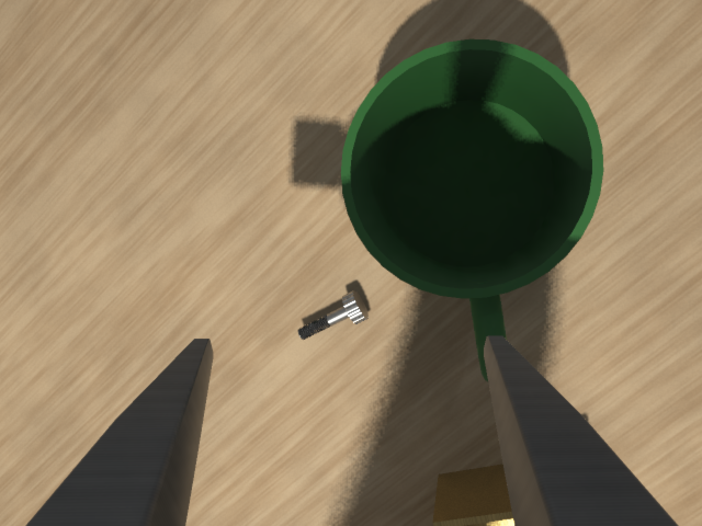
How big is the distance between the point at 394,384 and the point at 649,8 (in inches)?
7.49

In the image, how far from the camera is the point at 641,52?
0.737ft

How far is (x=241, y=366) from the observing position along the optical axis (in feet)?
0.894

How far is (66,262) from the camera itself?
28.8cm

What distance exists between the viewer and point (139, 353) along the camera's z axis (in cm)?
28.4

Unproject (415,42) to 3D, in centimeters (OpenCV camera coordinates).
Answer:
(2.8, -9.6, 24.3)

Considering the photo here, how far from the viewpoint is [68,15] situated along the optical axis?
27.6 cm

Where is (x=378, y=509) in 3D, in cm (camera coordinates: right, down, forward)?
(1.3, 11.7, 26.4)

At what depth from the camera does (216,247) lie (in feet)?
0.886

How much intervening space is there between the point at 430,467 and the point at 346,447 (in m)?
0.040

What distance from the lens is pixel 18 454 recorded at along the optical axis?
0.999ft

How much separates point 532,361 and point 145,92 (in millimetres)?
221

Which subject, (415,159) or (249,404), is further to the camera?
(249,404)

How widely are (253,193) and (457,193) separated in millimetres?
95

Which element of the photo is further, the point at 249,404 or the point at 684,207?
the point at 249,404

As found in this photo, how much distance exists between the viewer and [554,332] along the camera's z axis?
0.241 metres
